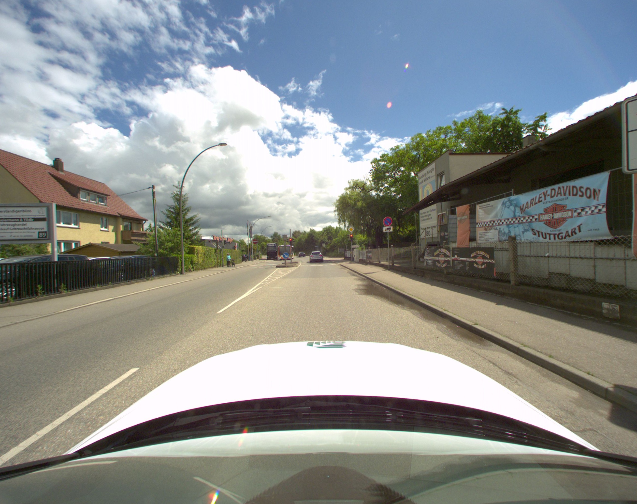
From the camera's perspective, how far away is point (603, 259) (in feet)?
16.6

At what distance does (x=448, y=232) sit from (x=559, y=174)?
13.5 ft

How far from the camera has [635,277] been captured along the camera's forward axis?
15.0 feet

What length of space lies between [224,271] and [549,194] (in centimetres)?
2217

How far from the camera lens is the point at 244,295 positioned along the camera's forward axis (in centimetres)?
842

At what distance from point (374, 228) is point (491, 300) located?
1050 inches

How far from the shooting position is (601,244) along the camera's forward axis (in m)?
5.13

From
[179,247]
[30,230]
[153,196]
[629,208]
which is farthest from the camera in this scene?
[179,247]

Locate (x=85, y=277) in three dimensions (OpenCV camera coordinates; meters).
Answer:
(-11.51, 1.27, 11.55)

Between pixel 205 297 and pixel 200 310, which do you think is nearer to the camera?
pixel 200 310

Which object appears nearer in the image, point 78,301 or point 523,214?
point 523,214

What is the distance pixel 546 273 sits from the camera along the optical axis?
6.34 metres

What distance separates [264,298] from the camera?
25.5ft

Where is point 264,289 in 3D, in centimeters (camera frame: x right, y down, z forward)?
(-235, 154, 961)

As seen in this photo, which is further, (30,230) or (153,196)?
(153,196)

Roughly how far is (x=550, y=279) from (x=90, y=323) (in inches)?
450

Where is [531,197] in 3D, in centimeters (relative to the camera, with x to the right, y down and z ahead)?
(579, -145, 660)

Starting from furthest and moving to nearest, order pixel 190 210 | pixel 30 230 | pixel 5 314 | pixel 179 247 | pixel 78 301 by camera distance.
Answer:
pixel 190 210, pixel 179 247, pixel 30 230, pixel 78 301, pixel 5 314

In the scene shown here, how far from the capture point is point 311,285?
10.4m

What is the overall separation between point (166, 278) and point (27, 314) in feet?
29.6

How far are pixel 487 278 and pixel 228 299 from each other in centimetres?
877

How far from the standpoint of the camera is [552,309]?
482 centimetres

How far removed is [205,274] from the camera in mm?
18729
